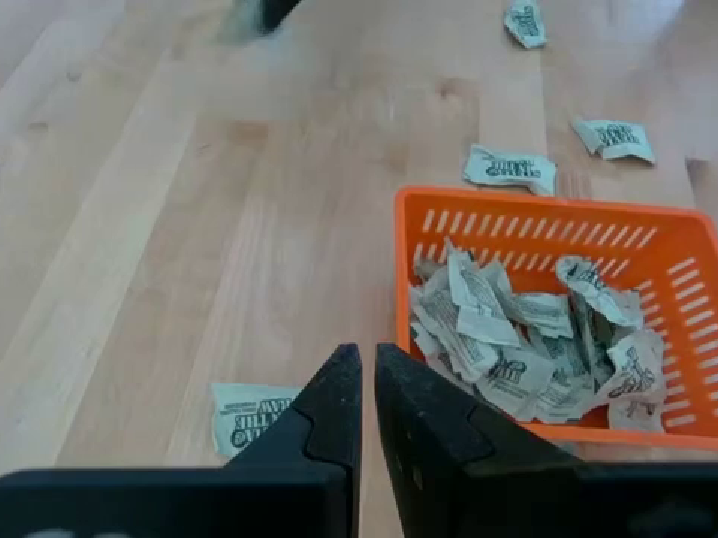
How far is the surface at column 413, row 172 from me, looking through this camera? I'd say 32cm.
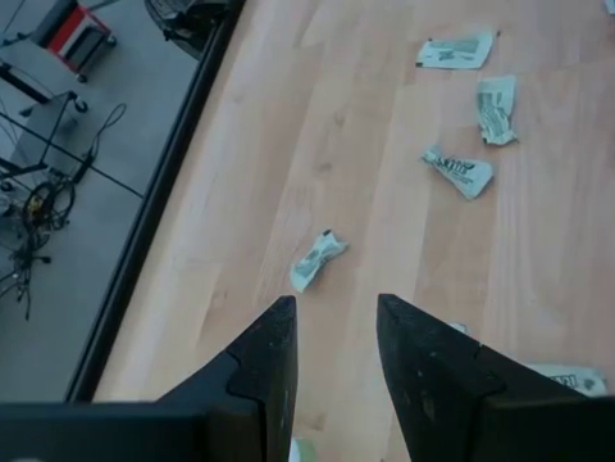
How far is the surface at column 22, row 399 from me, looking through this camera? I'd say 186cm.
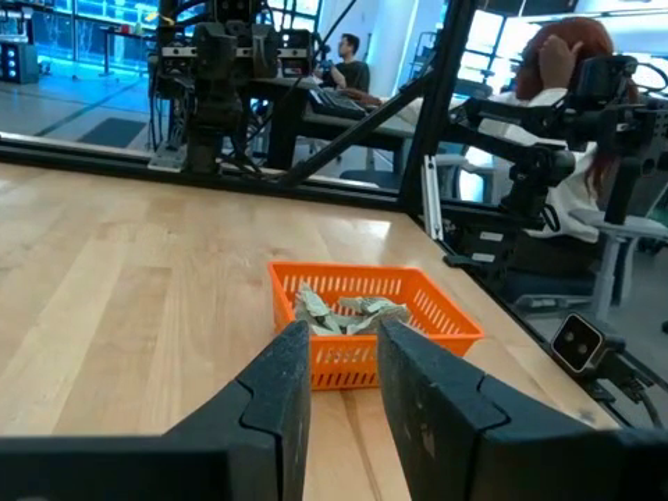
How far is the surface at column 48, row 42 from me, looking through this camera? I'd say 399cm.
